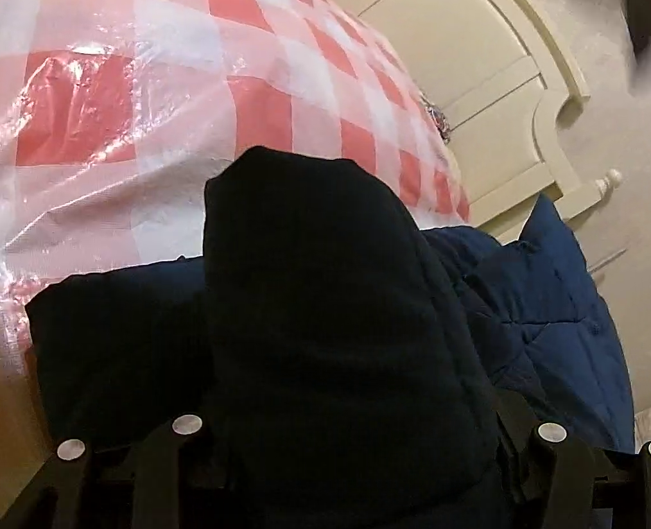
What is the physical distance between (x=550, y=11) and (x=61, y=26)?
148.3 centimetres

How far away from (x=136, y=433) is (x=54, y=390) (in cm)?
3.1

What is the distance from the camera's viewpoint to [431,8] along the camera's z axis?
3.944 ft

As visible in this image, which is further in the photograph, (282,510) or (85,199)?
(85,199)

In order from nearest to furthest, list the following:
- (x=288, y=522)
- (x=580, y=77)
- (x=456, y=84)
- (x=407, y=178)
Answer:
(x=288, y=522) → (x=407, y=178) → (x=580, y=77) → (x=456, y=84)

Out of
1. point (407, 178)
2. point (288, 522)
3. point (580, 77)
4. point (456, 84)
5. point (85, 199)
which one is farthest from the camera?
point (456, 84)

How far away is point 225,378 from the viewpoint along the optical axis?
8.8 cm

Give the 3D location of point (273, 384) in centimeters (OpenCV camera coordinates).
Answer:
(-1.2, 2.6, 8.4)

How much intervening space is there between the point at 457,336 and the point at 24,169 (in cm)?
15.5

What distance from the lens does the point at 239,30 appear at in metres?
0.227

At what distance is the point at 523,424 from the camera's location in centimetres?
8.5

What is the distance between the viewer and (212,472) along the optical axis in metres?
0.075

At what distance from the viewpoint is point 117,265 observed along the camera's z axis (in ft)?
0.455

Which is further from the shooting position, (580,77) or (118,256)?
(580,77)

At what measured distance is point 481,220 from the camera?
1.199 meters

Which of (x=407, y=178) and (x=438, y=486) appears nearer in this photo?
(x=438, y=486)

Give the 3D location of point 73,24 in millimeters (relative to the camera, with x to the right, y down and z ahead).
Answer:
(-125, -116, 139)

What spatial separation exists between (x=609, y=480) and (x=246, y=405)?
8.4 cm

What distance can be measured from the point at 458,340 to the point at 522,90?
129.2 centimetres

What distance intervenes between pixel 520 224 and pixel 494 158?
229mm

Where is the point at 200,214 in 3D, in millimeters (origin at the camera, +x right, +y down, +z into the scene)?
(-59, -24, 181)

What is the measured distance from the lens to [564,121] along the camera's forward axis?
105.7cm

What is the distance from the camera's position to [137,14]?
0.554 feet
